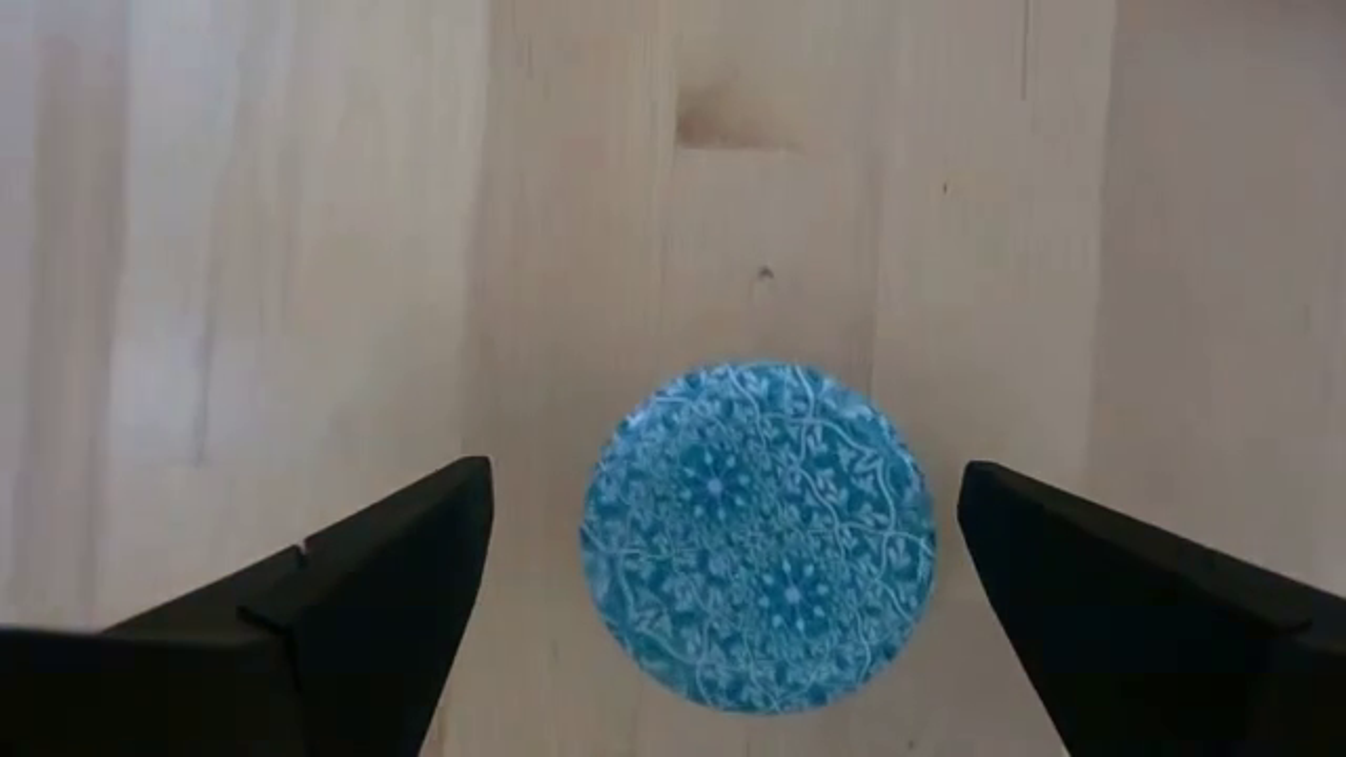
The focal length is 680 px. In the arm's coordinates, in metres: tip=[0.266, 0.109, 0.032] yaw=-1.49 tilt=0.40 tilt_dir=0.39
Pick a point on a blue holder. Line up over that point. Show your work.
Blue holder: at (758, 539)
Spot straight below the gripper: (736, 485)
Offset right in the picture ≈ 0.003 m
Offset up in the picture ≈ -0.009 m
Picture right, in the arm's axes = (cos(yaw), sin(yaw)) = (cos(-1.49), sin(-1.49)) = (0.081, -0.997)
Picture up, in the arm's axes = (-sin(yaw), cos(yaw)) = (0.997, 0.081)
Move = offset right × picture right + offset up × picture up = 0.003 × (0.081, -0.997) + (-0.009) × (0.997, 0.081) = (-0.009, -0.004) m
New position = tip + move = (0.266, 0.109) + (-0.009, -0.004) = (0.257, 0.105) m
Distance to move = √((-0.009)² + (-0.004)²) = 0.010 m
Lined up already (within 0.02 m)? 0.010 < 0.02, so yes
